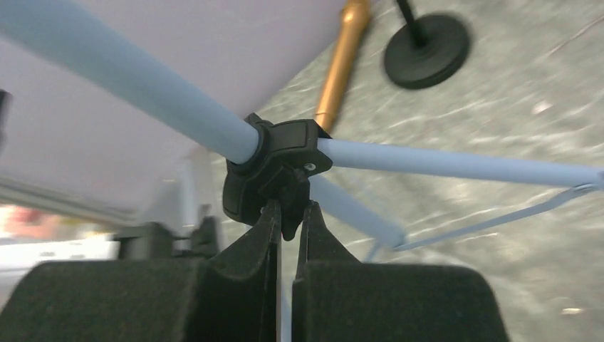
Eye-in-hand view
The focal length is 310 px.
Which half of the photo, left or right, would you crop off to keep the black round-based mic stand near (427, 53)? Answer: left
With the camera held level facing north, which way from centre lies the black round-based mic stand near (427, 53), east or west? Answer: east
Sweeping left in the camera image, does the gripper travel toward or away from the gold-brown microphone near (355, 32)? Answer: away from
